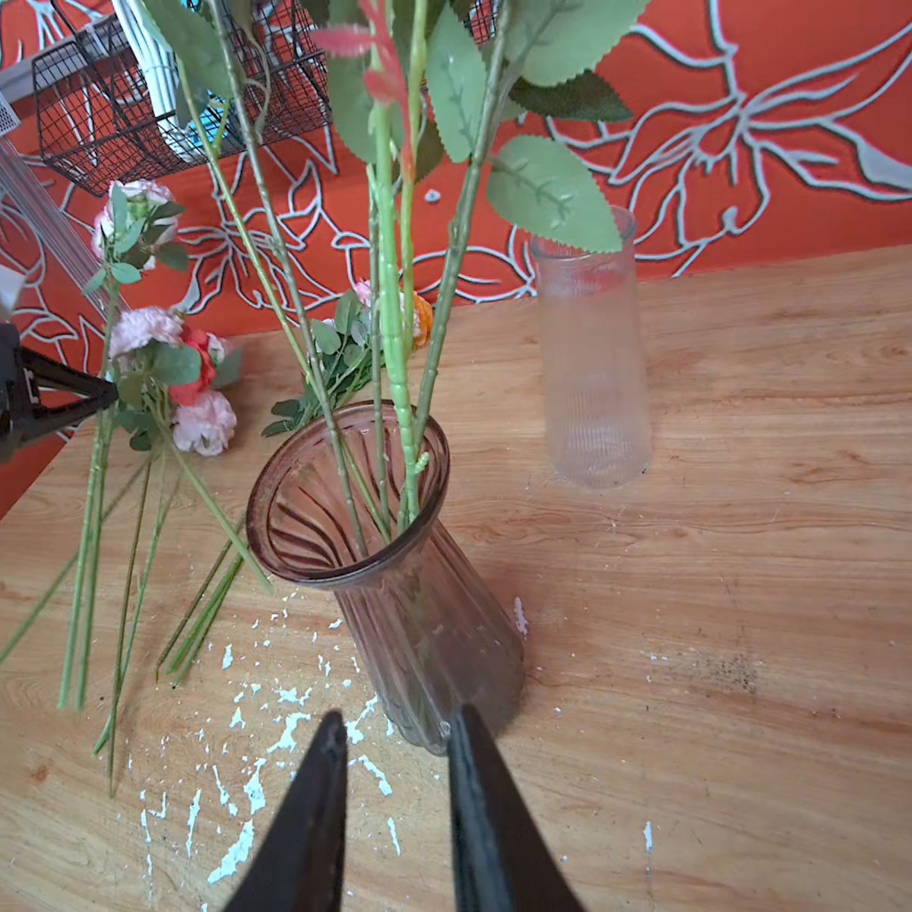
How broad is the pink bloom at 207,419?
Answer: 0.070 m
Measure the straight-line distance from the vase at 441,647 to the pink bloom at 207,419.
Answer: 0.457 m
